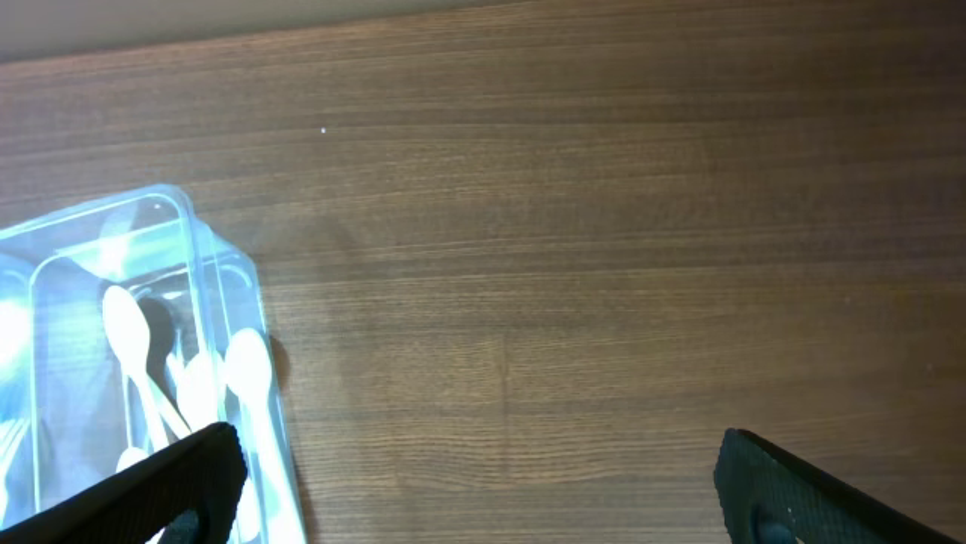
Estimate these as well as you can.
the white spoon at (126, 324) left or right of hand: Left
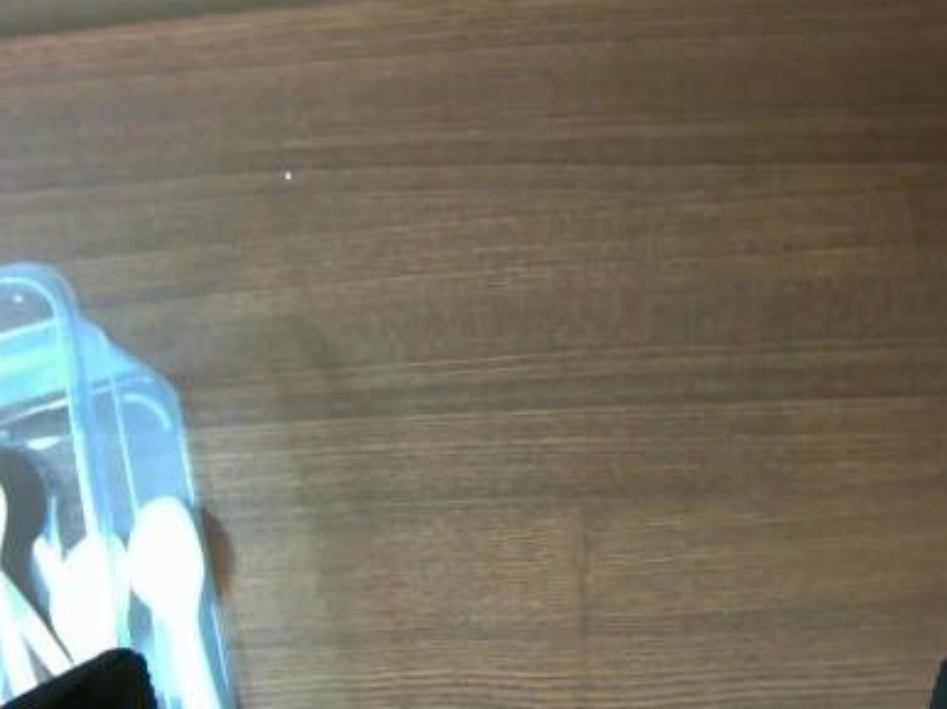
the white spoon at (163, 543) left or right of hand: Left
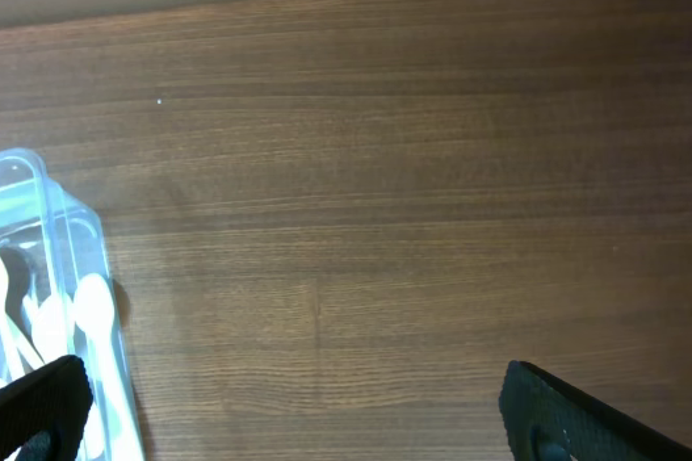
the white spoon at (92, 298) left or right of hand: Left
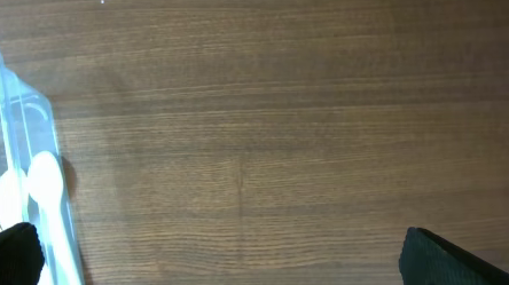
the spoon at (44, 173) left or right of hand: Left
